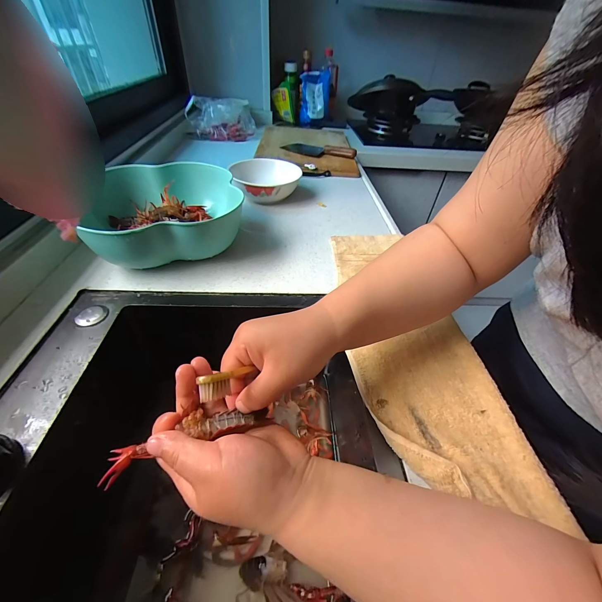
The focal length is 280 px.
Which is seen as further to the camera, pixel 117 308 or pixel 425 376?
pixel 117 308

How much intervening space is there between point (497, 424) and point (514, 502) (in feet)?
0.219

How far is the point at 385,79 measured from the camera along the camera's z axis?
3.825ft

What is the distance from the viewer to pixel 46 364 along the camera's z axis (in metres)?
0.312

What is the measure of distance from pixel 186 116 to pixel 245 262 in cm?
78.7

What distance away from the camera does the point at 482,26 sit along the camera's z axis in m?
1.197

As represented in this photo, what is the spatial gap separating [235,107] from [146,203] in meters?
0.675

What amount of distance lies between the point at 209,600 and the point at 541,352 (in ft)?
1.530

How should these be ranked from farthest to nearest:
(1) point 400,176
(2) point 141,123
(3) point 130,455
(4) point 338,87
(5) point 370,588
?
1. (4) point 338,87
2. (1) point 400,176
3. (2) point 141,123
4. (3) point 130,455
5. (5) point 370,588

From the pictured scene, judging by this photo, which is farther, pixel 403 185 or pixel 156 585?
pixel 403 185

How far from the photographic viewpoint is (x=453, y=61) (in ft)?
4.110

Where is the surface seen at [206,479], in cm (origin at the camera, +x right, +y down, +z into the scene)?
(-5.6, 10.7, 16.6)

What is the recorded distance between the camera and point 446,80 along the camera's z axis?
1.276 m

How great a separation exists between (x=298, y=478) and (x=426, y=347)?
238 millimetres

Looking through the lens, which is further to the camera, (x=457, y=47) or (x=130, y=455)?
(x=457, y=47)

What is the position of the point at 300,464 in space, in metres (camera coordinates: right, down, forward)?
(0.000, 0.112, 0.190)

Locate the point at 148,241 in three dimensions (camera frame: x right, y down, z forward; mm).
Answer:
(-200, -78, 365)

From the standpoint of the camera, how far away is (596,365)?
0.186 m

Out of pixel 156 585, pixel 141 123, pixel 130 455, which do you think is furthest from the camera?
pixel 141 123

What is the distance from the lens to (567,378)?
0.950ft

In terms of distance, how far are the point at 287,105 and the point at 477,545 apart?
1428 millimetres

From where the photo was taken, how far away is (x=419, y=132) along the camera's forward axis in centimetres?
121.6

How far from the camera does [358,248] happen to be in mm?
503
